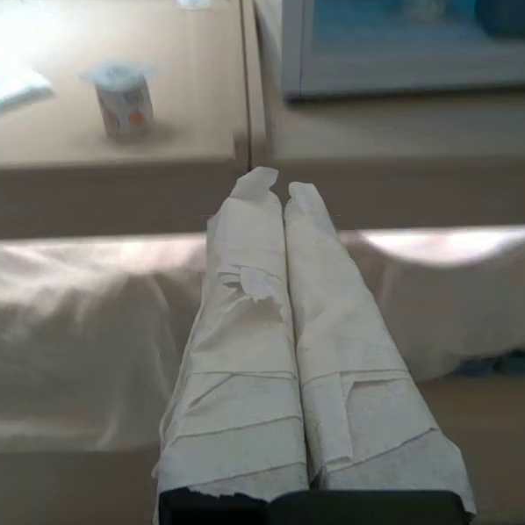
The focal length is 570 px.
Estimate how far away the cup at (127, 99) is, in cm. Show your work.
Physical size: about 7.5 cm
Endpoints: (112, 63), (142, 133)
Apparent size = sqrt((142 - 112)^2 + (133 - 63)^2) = 76 px
Distance from the camera = focal length * physical size / apparent size = 570 * 7.5 / 76 = 56.2 cm
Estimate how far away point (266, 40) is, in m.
0.72
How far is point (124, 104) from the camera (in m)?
0.56
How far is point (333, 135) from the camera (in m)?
0.59
